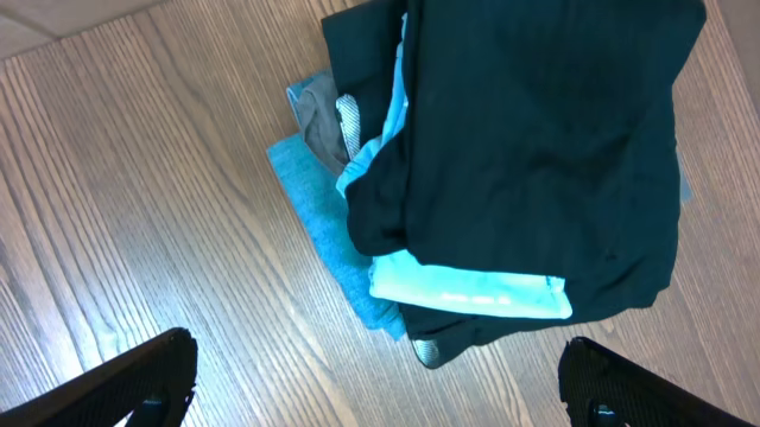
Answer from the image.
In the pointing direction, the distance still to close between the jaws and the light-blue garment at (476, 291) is 0.158 metres.
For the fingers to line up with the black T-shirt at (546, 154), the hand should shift 0.106 metres to the right.
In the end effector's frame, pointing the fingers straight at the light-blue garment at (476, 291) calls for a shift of 0.070 metres to the right and 0.102 metres down.
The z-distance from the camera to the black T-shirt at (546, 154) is 0.244 metres.
